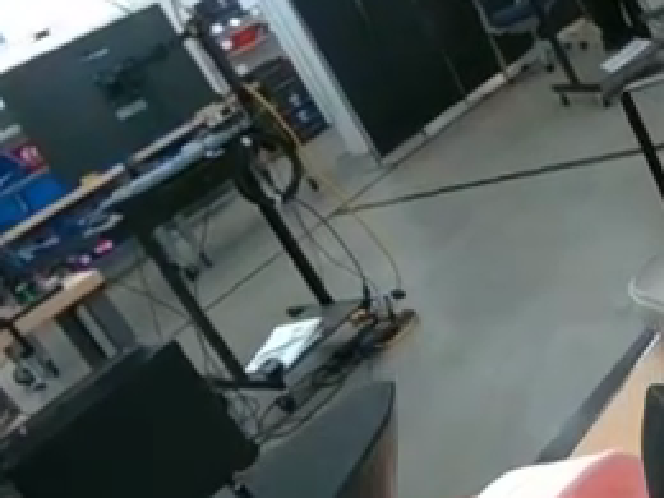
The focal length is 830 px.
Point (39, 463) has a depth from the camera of 2.3 meters.
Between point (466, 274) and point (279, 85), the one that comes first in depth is point (466, 274).
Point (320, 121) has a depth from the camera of 5.4 meters.
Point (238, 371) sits 3.2 meters from the camera.
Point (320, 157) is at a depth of 5.5 meters.
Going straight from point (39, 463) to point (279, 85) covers 3.4 meters.
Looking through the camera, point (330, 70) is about 5.1 meters away.
